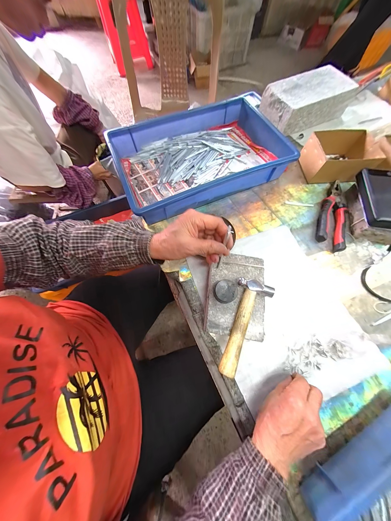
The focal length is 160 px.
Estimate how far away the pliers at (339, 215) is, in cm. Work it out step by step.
Edges: (335, 181), (333, 253)
True size parallel to the image plane ~ 18.0 cm
Size in the image = sqrt((335 - 333)**2 + (253 - 181)**2) = 72 px
Depth = focal length * true size / size in the image = 160 * 18.0 / 72 = 40.0 cm
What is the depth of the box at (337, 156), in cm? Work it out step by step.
Edges: (298, 160), (384, 154)
True size parallel to the image plane ~ 23.3 cm
Size in the image = sqrt((384 - 298)**2 + (160 - 154)**2) = 86 px
Depth = focal length * true size / size in the image = 160 * 23.3 / 86 = 43.3 cm
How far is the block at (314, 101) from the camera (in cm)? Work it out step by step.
Edges: (265, 116), (353, 79)
True size parallel to the image plane ~ 30.4 cm
Size in the image = sqrt((353 - 265)**2 + (116 - 79)**2) = 95 px
Depth = focal length * true size / size in the image = 160 * 30.4 / 95 = 51.2 cm
